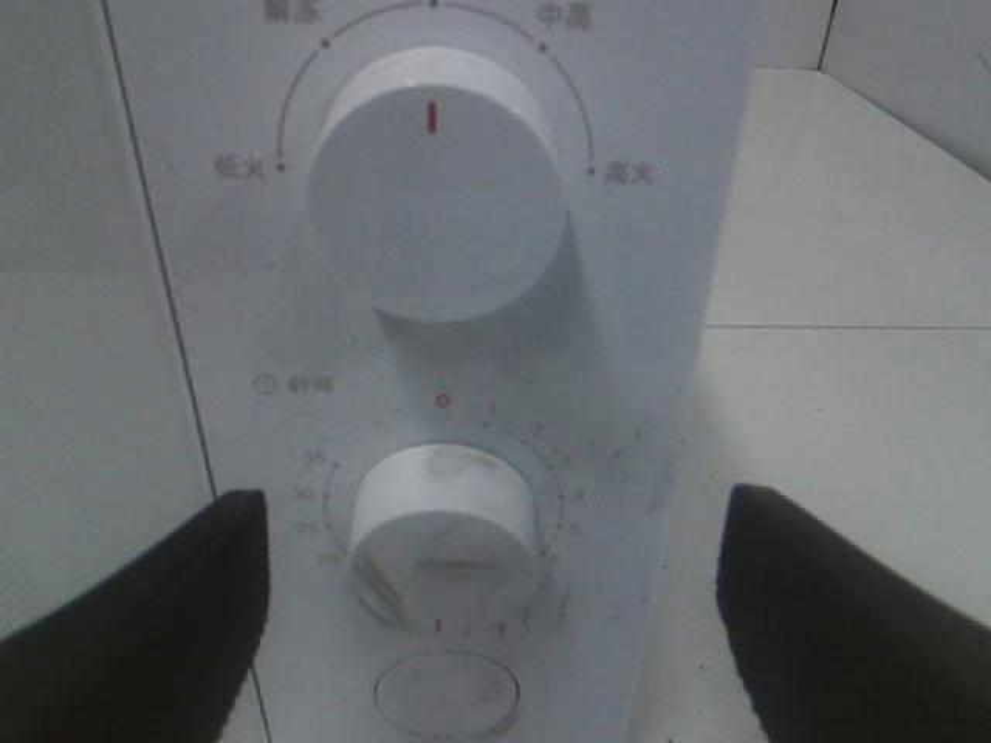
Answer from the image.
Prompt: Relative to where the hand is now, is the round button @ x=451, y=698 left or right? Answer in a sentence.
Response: In this image, the round button @ x=451, y=698 sits on the gripper's left.

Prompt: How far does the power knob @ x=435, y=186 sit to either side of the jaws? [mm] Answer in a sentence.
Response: The left/right displacement of the power knob @ x=435, y=186 relative to the tool tip is 8 millimeters left.

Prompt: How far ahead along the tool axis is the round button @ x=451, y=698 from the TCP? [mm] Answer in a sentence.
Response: Ignoring sideways offset, the round button @ x=451, y=698 is ahead of the fingertips along the approach axis by 49 millimeters.

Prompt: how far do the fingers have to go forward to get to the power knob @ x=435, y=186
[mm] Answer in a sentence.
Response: In the gripper's forward direction, the gap from the tips to the power knob @ x=435, y=186 measures 6 millimeters.

